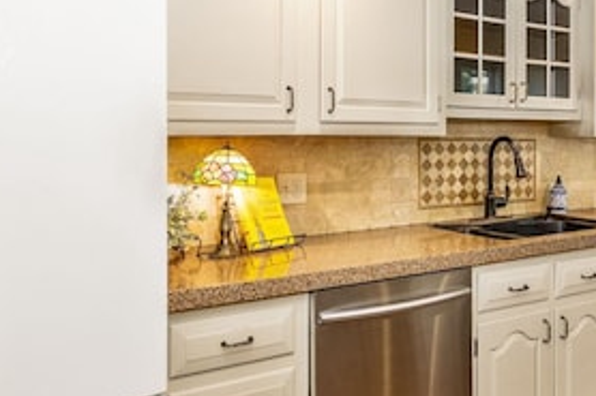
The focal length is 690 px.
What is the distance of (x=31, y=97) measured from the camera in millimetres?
1560

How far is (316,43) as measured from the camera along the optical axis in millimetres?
2455

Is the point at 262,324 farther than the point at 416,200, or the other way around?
the point at 416,200

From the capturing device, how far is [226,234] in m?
2.43

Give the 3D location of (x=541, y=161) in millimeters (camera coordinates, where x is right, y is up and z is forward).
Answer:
(1264, 185, 3416)

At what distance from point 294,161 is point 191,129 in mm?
607

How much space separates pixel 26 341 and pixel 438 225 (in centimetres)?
184

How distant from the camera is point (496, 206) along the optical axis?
319 cm

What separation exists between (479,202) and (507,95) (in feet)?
1.82

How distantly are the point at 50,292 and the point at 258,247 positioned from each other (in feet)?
3.06

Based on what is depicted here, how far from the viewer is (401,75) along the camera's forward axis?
8.64ft

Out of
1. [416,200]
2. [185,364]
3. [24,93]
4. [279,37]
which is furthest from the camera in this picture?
[416,200]

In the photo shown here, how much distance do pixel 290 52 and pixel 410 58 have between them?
0.52 m

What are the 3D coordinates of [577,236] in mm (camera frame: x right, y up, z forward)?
(1122, -159, 2633)

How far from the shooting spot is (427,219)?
3109 mm

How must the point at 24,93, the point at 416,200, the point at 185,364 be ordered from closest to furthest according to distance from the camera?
the point at 24,93, the point at 185,364, the point at 416,200

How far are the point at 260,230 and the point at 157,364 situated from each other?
0.80 m

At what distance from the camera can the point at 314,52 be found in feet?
8.05

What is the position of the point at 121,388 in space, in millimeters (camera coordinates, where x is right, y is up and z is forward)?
(-386, -429, 1721)

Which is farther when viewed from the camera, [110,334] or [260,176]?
[260,176]

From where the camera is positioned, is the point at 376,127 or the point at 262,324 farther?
the point at 376,127

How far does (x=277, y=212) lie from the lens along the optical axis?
2539 millimetres

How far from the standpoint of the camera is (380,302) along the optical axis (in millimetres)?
2203
